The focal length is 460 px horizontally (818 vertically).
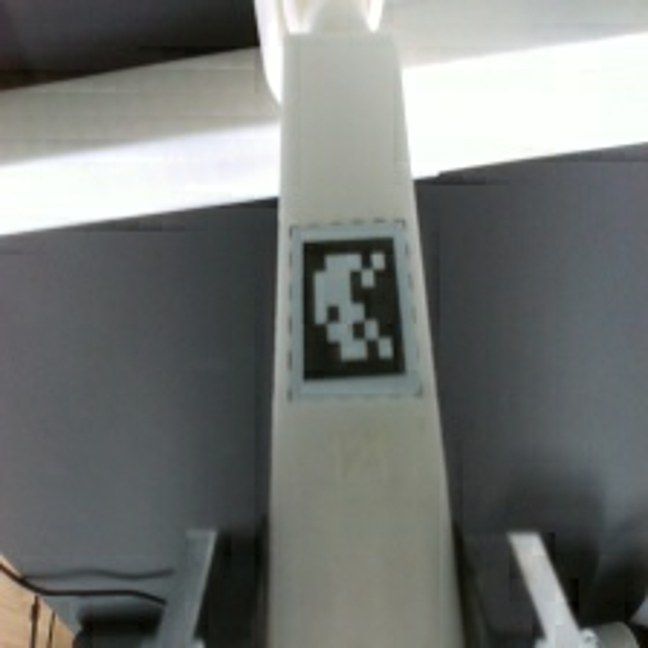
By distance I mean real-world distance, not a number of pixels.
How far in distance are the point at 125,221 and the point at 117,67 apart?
0.054 meters

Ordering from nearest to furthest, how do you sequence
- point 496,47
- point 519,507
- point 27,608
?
point 496,47 < point 519,507 < point 27,608

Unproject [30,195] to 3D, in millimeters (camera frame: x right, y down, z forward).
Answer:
(-121, -28, 187)

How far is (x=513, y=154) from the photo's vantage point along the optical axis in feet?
0.582

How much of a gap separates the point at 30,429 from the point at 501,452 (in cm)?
33.3

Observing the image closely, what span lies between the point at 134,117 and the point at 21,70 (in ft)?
0.190

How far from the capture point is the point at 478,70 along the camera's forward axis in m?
0.162

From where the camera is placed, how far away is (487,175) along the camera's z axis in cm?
21.7

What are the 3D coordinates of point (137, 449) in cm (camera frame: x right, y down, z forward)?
(-13.8, 5.3, 33.0)

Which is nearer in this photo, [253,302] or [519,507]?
[253,302]

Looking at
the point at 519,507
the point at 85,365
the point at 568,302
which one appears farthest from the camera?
the point at 519,507

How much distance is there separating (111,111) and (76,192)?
23 millimetres

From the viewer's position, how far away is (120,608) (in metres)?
0.462

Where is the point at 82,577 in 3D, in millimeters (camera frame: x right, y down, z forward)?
(-231, 136, 430)

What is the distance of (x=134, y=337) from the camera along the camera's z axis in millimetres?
275

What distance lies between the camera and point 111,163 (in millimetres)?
180

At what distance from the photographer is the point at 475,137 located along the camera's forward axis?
0.174 metres

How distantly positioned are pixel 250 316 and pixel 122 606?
0.971 feet

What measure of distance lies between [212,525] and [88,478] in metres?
0.096

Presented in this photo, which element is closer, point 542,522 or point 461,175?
point 461,175

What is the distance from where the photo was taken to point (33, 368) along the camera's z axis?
29.0 cm

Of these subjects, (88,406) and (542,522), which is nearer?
(88,406)

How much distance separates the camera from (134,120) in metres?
0.181
